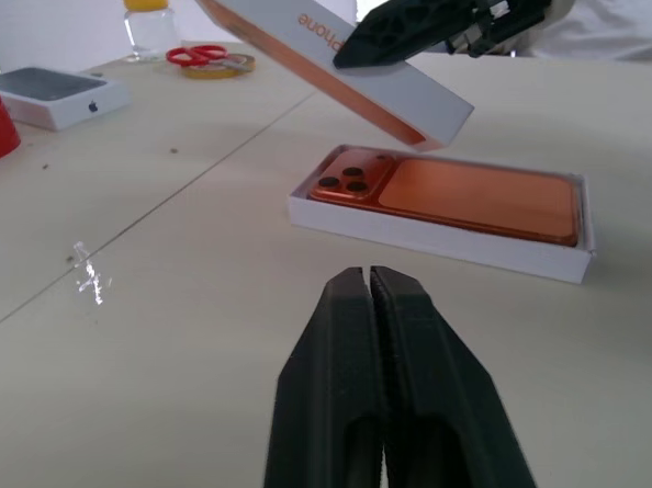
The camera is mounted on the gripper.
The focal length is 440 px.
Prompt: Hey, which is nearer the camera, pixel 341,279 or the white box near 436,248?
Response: Pixel 341,279 is closer to the camera.

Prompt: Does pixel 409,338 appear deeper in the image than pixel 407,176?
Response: no

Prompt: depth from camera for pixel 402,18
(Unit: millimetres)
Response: Looks like 228 mm.

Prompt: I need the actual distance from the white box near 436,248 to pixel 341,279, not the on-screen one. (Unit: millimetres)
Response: Looks like 176 mm.

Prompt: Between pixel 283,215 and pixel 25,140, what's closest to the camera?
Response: Pixel 283,215, it seems.

